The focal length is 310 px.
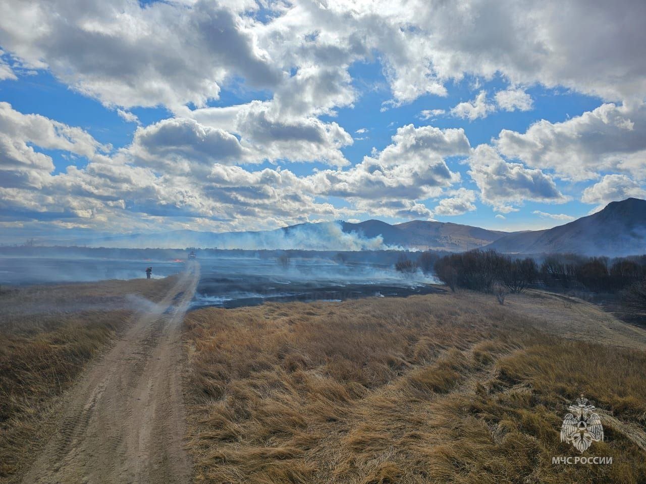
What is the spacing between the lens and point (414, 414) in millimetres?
8359

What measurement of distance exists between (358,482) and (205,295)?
33567 mm

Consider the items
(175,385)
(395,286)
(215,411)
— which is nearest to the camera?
(215,411)

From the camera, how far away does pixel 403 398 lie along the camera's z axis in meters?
9.48

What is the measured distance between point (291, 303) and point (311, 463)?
82.8 ft

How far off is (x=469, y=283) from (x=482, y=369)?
4781 centimetres

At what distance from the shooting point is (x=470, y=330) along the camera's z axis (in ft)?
64.0

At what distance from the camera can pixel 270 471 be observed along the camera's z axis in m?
6.27

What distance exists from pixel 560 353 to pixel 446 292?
3833 cm

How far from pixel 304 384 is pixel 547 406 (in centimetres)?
693

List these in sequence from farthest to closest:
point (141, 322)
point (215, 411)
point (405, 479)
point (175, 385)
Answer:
1. point (141, 322)
2. point (175, 385)
3. point (215, 411)
4. point (405, 479)

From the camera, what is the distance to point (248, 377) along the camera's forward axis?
37.2 feet

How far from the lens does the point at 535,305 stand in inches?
1444

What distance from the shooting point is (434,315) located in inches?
972

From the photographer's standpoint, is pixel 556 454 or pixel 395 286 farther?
pixel 395 286

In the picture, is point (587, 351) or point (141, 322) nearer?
point (587, 351)

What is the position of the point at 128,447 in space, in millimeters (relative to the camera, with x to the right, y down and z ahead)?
(-4335, 4595, 6973)

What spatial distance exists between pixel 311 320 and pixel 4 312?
18.9 meters

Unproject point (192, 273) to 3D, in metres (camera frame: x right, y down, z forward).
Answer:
(-28.95, 6.97, 69.00)

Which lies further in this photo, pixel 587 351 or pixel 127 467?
pixel 587 351

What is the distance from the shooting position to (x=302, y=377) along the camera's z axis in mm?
11234

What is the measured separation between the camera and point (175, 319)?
21.4m

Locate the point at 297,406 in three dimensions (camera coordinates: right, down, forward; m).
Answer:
(-0.75, 4.75, 8.99)
